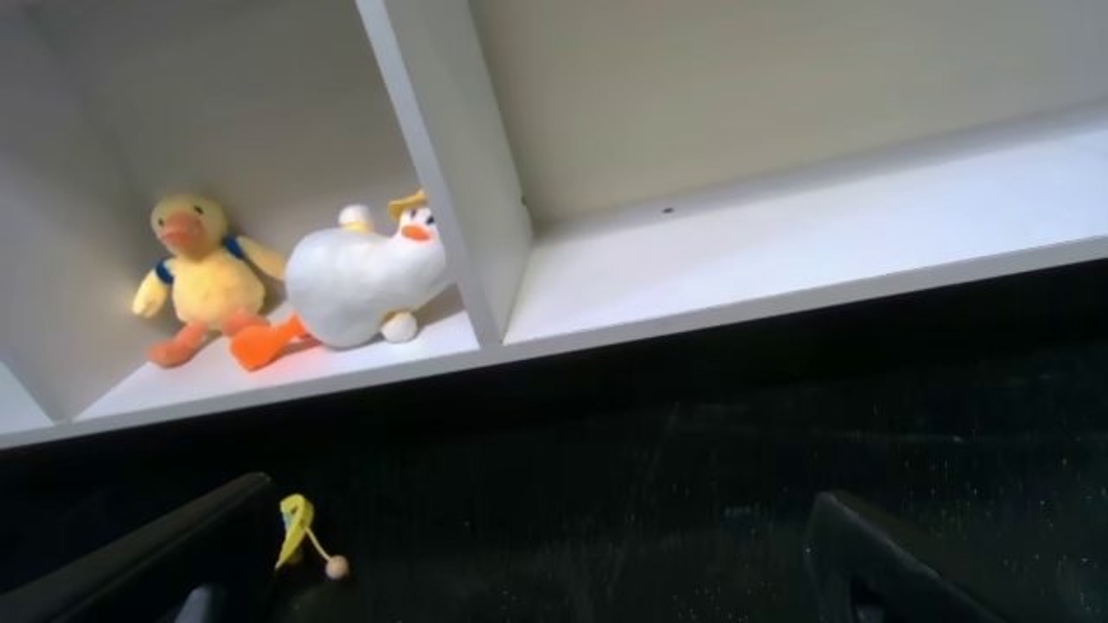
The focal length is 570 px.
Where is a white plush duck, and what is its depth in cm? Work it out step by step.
Position in the image: (364, 276)
Opposite edges: (323, 231), (348, 346)
Apparent span = √((348 − 323)² + (346 − 231)²) = 118 px
True span ≈ 7.4 cm
Distance = focal length × true span / apparent span = 570 × 7.4 / 118 = 35.7 cm
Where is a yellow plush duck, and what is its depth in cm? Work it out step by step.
Position in the image: (210, 277)
Opposite edges: (196, 350), (223, 214)
Apparent span = √((223 − 196)² + (350 − 214)²) = 139 px
True span ≈ 10.9 cm
Distance = focal length × true span / apparent span = 570 × 10.9 / 139 = 44.7 cm
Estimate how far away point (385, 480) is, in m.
0.388
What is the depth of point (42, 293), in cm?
37.9
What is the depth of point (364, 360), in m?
0.346
